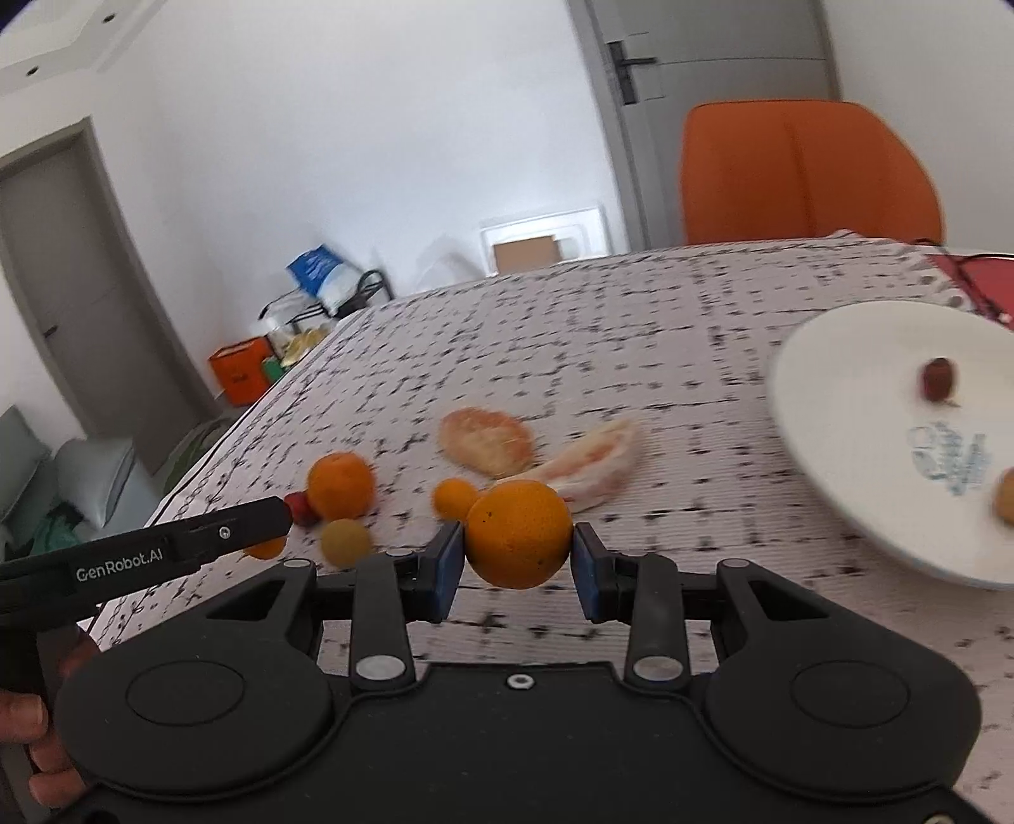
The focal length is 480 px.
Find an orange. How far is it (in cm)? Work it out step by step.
Position in the image: (519, 525)
Edges: (465, 534), (570, 534)
Size in pixels = 570 − 465 = 105 px
Physical size ≈ 2.8 cm
Depth = focal length × physical size / size in pixels = 480 × 2.8 / 105 = 12.8 cm
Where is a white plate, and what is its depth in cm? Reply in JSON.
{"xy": [853, 419], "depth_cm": 20.0}
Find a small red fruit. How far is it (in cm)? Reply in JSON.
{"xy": [304, 521], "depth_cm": 25.8}
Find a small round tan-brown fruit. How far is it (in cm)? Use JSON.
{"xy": [346, 542], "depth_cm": 21.9}
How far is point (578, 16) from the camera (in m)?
1.120
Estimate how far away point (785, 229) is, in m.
0.605
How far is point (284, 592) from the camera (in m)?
0.075
